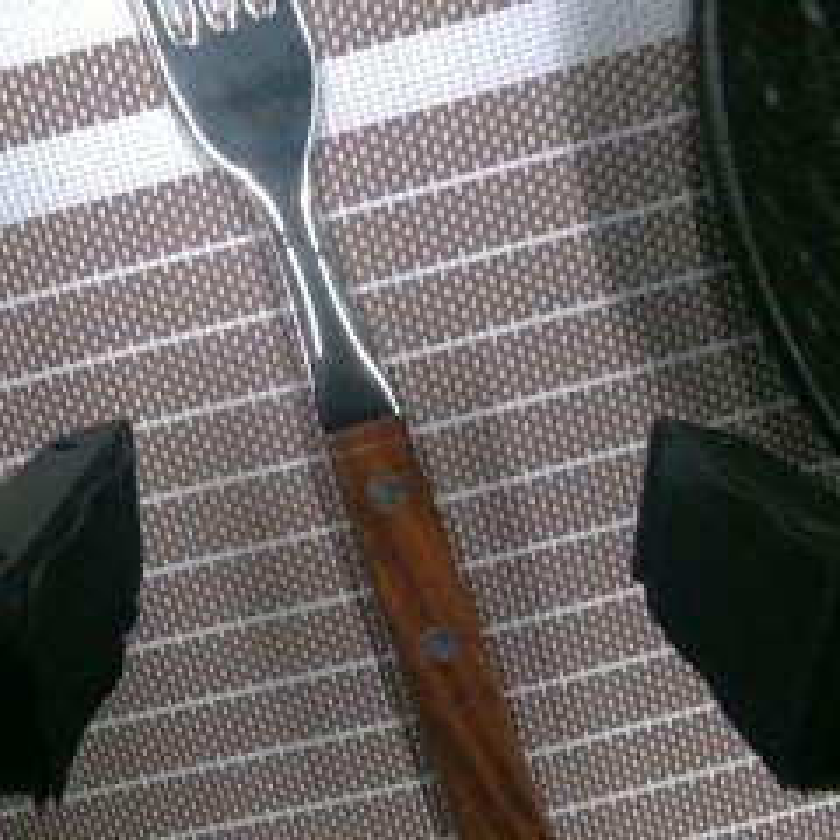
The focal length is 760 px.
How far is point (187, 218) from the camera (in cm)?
12.4
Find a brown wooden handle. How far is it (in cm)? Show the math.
Location: (474, 743)
Endpoints: (397, 651), (476, 623)
Span in pixels = √((476 - 397)² + (651 - 623)²) = 84 px
Real span ≈ 1.4 cm
Depth = focal length · real span / span in pixels = 760 · 1.4 / 84 = 12.7 cm
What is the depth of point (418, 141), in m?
0.122
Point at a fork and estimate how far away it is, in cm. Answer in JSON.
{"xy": [232, 43], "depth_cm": 11.8}
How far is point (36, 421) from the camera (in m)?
0.130
